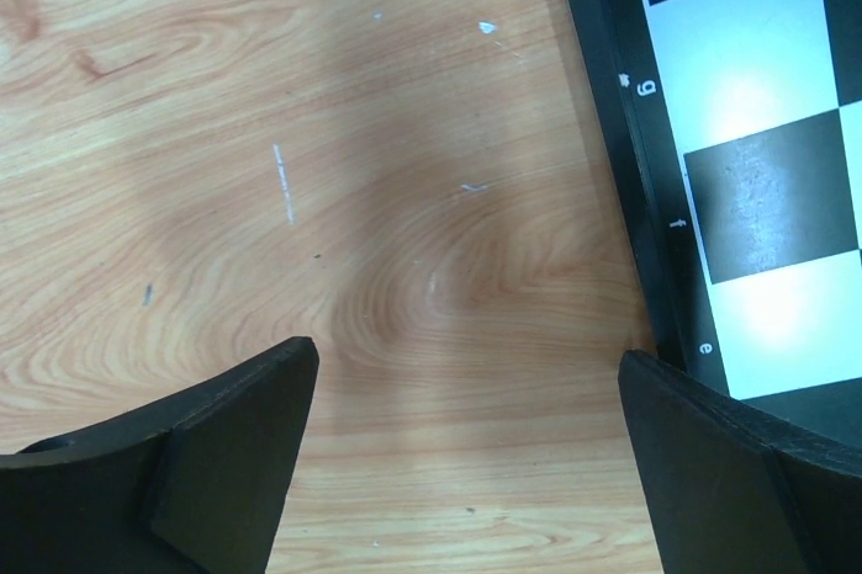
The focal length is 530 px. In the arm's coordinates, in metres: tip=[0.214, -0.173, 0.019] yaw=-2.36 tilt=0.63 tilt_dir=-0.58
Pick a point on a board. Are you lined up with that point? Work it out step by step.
Board: pixel (787, 97)
Going straight down, the gripper lands at: (471, 344)
Offset right in the picture ≈ 0.074 m
Offset up in the picture ≈ 0.069 m
Picture right, in the arm's axes = (cos(yaw), sin(yaw)) = (cos(-2.36), sin(-2.36)) = (-0.710, -0.704)
Picture up, in the arm's axes = (-sin(yaw), cos(yaw)) = (0.704, -0.710)
Move = offset right * picture right + offset up * picture up = 0.074 * (-0.710, -0.704) + 0.069 * (0.704, -0.710) = (-0.004, -0.101) m
Goal = tip + move = (0.214, -0.173) + (-0.004, -0.101) = (0.210, -0.274) m
Distance to move = sqrt((-0.004)^2 + (-0.101)^2) = 0.101 m
Lined up (within 0.02 m)? 0.101 >= 0.02, so no
